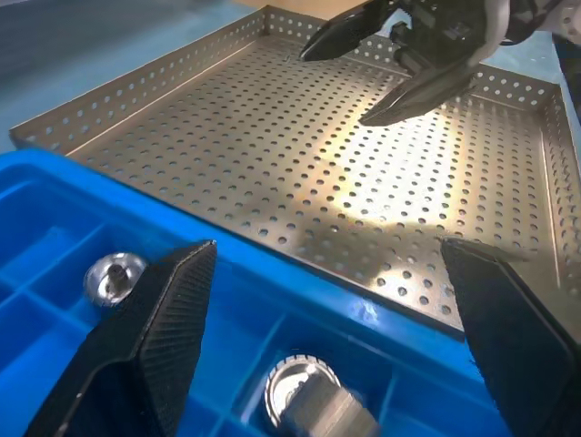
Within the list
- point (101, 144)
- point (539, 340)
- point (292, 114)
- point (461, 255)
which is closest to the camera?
point (539, 340)

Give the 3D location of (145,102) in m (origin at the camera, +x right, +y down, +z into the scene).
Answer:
(-0.147, -0.117, 0.359)

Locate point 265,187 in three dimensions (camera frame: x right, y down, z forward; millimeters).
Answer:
(-20, -26, 297)

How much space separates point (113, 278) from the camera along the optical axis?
7.34 inches

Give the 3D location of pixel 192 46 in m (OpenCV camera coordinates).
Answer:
(-0.110, -0.192, 0.397)

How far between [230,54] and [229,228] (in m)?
0.302

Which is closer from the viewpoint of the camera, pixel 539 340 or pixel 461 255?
pixel 539 340

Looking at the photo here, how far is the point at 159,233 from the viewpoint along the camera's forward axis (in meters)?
0.183

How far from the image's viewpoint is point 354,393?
169 millimetres

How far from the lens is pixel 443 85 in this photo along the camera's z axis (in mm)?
210

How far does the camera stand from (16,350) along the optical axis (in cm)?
16.9

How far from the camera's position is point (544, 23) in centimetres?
23.6

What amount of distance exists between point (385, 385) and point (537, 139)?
376mm

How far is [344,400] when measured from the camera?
0.134m

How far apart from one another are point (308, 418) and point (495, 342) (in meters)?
0.085

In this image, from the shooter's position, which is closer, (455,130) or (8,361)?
(8,361)

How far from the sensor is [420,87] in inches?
8.15

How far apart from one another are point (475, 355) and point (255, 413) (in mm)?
115

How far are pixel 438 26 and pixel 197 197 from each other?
0.663ft

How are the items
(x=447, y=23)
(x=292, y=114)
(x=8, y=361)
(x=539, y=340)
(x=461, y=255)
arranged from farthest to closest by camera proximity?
(x=292, y=114) → (x=447, y=23) → (x=8, y=361) → (x=461, y=255) → (x=539, y=340)

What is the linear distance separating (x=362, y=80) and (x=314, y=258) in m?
0.299

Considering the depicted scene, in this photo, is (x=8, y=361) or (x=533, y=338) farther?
(x=8, y=361)

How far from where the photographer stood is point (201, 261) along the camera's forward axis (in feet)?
0.303
